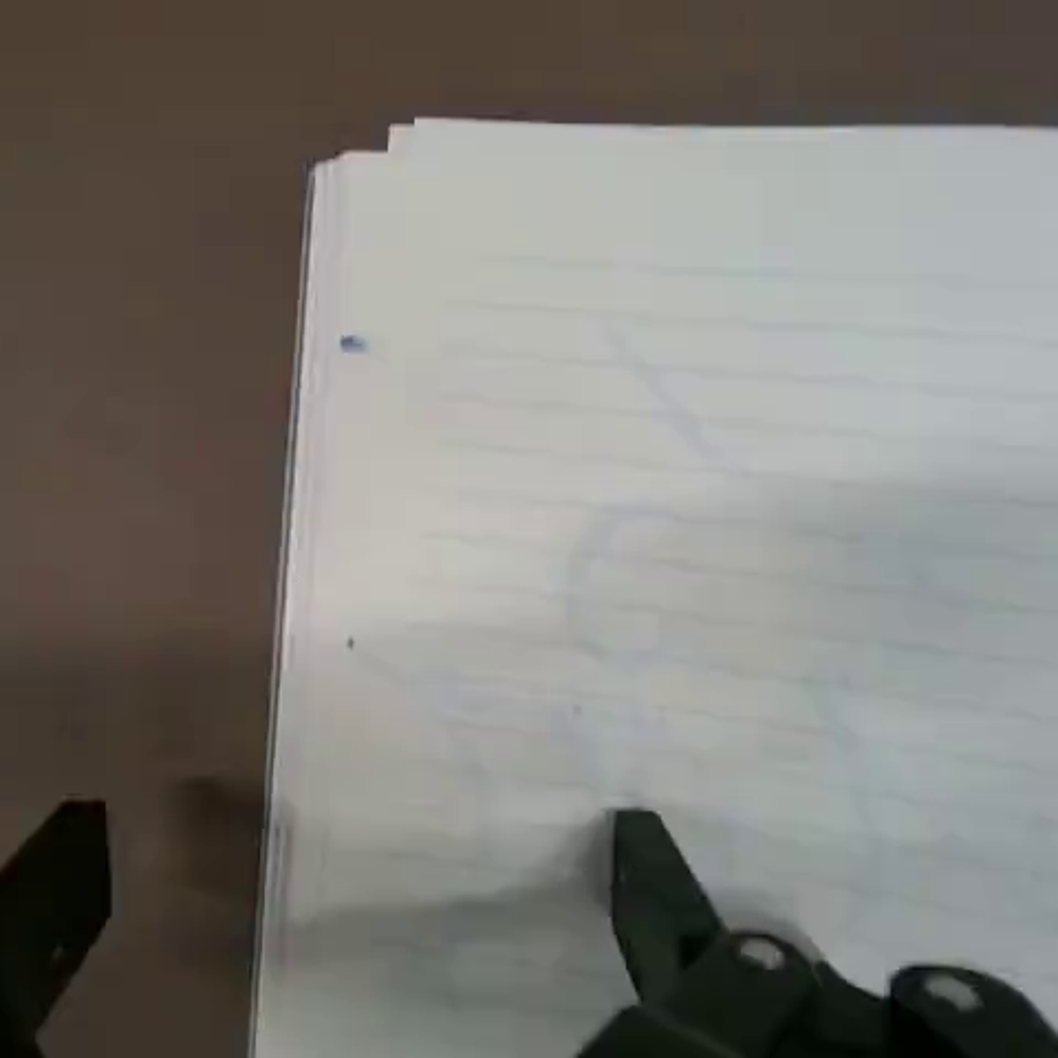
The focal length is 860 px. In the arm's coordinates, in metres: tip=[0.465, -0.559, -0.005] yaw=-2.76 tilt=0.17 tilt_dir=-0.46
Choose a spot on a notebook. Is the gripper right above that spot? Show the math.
Notebook: at (702, 474)
Where the gripper would land: (364, 818)
Error right in the picture ≈ 0.059 m
Error up in the picture ≈ 0.060 m
Picture right, in the arm's axes = (cos(yaw), sin(yaw)) = (cos(-2.76), sin(-2.76)) = (-0.928, -0.372)
Picture up, in the arm's axes = (-sin(yaw), cos(yaw)) = (0.372, -0.928)
Move = error right * picture right + error up * picture up = 0.059 * (-0.928, -0.372) + 0.060 * (0.372, -0.928) = (-0.032, -0.078) m
Target = tip + move = (0.465, -0.559) + (-0.032, -0.078) = (0.433, -0.637) m
Distance to move = sqrt((-0.032)^2 + (-0.078)^2) = 0.084 m
Lined up (within 0.02 m)? 0.084 >= 0.02, so no
